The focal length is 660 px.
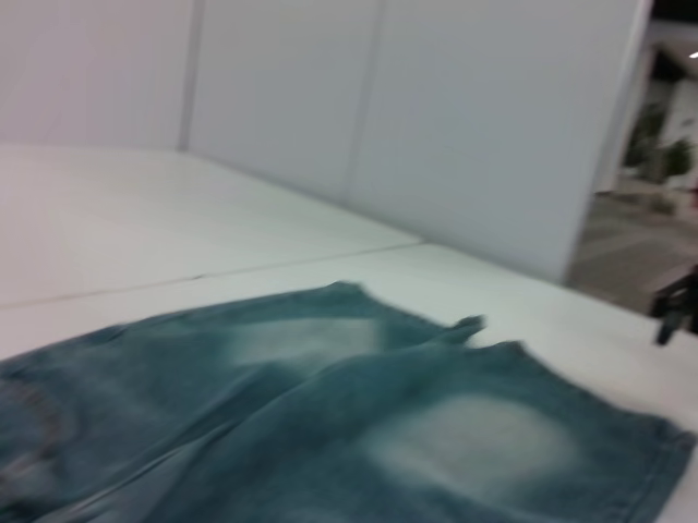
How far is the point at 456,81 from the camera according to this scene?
3.361 feet

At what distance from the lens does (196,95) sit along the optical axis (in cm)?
133.8

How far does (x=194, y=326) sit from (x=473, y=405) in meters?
0.229

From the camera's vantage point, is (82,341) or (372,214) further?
(372,214)

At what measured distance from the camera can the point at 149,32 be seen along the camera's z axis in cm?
120.4

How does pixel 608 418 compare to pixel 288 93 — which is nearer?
pixel 608 418

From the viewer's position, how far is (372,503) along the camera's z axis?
0.356 m

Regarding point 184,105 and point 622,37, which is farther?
point 184,105

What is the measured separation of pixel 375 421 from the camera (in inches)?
17.03

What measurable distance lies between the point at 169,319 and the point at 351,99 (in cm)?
69.8

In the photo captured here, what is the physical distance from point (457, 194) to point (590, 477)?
654 millimetres

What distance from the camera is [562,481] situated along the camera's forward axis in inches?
16.94

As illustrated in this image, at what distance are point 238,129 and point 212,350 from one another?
0.870 metres

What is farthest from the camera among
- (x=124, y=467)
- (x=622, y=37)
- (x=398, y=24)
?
(x=398, y=24)

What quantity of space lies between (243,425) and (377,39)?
34.15 inches

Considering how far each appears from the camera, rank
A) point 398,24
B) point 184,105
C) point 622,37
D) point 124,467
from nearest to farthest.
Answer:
point 124,467 < point 622,37 < point 398,24 < point 184,105

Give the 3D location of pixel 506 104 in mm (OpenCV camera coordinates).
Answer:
(244, -239, 985)

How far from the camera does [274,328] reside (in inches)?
21.62

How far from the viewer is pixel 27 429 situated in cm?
35.7

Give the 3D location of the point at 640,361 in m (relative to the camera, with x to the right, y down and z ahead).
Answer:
(0.314, 0.101, 0.703)

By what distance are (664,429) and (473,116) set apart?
1.983ft

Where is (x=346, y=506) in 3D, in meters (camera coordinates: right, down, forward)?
(0.003, 0.126, 0.349)

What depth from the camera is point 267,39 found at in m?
1.220
